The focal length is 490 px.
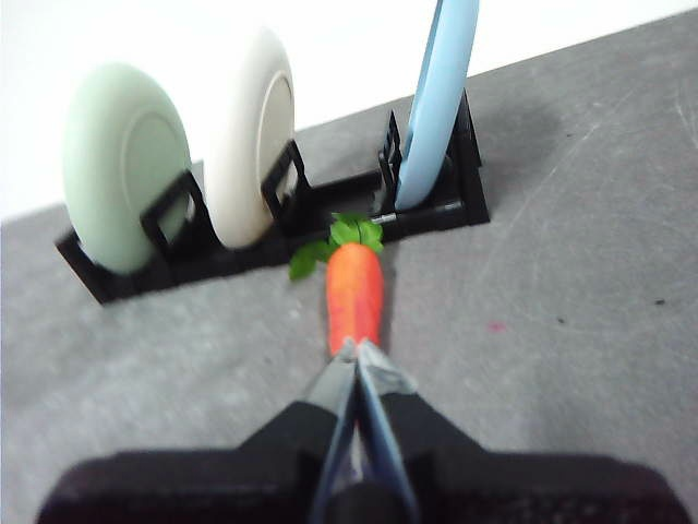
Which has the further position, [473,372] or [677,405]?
[473,372]

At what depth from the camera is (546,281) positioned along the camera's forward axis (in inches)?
12.49

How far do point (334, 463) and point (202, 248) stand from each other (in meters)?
0.464

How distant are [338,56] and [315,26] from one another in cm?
5.0

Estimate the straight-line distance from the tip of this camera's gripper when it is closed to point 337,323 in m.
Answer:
0.177

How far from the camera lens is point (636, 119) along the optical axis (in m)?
0.449

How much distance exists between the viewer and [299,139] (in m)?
0.750

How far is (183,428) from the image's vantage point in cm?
32.1

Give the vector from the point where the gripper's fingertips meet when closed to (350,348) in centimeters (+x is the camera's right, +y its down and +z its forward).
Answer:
(-0.2, -0.3, -0.8)

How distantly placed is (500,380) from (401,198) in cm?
16.4

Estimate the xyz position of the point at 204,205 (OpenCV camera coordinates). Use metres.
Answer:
(-0.171, -0.061, 0.549)

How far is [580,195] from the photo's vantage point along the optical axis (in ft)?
1.249

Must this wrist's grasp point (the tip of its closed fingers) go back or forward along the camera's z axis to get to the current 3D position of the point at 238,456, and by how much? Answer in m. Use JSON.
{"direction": "back", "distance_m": 0.076}

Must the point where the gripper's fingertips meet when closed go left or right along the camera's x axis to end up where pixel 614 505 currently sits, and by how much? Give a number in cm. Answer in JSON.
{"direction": "right", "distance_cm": 2.8}

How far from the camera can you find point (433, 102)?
31.3cm

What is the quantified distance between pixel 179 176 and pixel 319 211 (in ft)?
0.484

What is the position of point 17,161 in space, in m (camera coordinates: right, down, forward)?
(-0.599, -0.175, 0.870)

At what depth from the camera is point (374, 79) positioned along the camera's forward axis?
0.734 metres

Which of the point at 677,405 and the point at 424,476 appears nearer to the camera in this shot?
the point at 424,476

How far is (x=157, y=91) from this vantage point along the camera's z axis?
468mm

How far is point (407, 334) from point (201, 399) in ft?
0.487

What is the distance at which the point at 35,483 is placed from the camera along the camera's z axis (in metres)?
0.325

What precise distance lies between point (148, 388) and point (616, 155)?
41.4 cm

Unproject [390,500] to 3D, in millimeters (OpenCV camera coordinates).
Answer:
(5, 39, 81)

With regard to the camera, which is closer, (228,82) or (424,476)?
(424,476)

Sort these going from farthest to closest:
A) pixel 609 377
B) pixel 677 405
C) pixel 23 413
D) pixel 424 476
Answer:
1. pixel 23 413
2. pixel 609 377
3. pixel 677 405
4. pixel 424 476

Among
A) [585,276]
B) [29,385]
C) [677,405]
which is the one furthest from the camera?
[29,385]
